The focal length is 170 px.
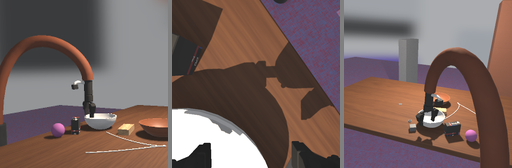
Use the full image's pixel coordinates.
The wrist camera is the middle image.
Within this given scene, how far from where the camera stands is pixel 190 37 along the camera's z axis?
0.18 m

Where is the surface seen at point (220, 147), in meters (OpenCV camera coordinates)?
(-0.040, 0.071, 0.185)

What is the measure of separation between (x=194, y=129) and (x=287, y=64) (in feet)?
0.41

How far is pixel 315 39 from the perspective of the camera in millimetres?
835

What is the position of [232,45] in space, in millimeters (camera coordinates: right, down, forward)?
(-25, -42, 182)

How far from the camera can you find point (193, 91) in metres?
0.18

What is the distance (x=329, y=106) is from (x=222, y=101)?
0.12 m

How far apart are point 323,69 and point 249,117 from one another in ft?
2.47

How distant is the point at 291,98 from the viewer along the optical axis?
0.19 meters

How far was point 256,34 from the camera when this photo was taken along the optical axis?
18.2cm

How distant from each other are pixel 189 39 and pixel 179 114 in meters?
0.08

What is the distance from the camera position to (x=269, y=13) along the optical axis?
0.599ft

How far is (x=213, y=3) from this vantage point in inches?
6.98

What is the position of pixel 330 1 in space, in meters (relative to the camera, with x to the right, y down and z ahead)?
(0.360, -0.403, 0.826)

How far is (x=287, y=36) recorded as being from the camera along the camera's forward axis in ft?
2.71

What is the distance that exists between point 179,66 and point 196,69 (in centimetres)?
4.4

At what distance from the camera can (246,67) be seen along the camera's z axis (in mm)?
184
